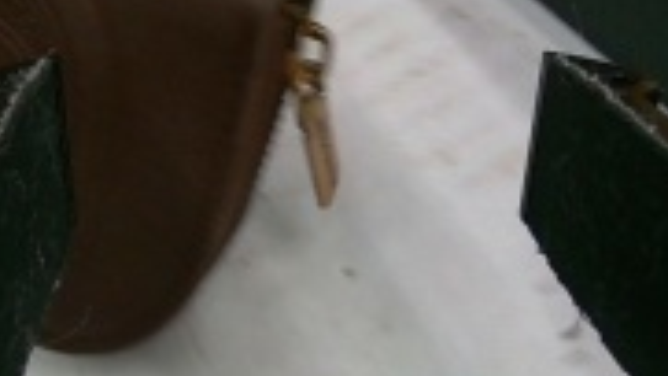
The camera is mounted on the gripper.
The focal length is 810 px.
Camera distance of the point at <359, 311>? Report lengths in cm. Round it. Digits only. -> 16
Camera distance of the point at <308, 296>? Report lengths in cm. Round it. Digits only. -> 16
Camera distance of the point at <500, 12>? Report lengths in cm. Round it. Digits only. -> 21
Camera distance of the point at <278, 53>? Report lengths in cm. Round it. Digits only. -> 13
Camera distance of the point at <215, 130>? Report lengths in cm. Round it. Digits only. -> 13
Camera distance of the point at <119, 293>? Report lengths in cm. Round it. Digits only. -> 14
